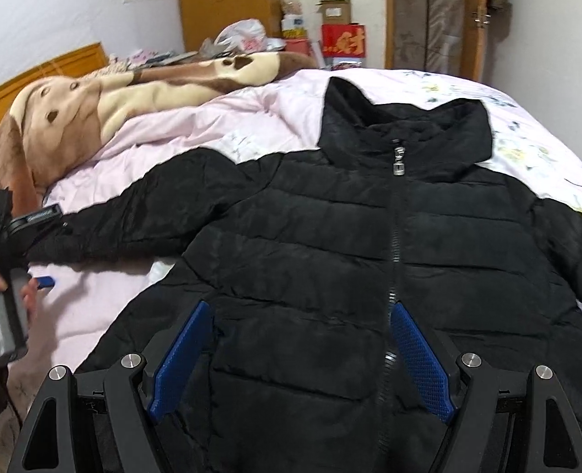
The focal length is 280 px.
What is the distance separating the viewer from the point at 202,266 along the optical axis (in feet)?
0.935

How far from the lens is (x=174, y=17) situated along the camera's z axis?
168.7 cm

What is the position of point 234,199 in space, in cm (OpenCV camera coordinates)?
(-6.9, -4.5, 33.9)

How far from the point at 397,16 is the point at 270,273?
2.902 meters

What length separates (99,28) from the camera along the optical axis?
109.1 cm

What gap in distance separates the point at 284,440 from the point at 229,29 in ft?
6.958

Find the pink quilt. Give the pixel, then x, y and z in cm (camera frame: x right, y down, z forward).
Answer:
[255,115], at (-8.7, -29.7, 64.5)

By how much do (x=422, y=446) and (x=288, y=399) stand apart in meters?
0.101

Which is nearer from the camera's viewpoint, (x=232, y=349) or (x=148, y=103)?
(x=232, y=349)

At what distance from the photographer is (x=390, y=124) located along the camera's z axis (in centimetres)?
42.9

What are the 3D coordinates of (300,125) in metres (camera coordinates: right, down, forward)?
(0.018, -0.228, 0.551)

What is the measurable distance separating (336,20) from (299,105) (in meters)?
2.074

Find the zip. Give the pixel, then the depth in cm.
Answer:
(394,270), 26.9 cm

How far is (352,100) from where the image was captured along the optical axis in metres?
0.453

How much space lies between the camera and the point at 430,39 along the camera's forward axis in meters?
2.047

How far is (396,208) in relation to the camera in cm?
32.6

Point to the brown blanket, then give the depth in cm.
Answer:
(107, 106), 59.1 cm

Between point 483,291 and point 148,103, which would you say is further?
point 148,103

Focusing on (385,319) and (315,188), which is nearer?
(385,319)

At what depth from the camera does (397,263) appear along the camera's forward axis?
10.82 inches
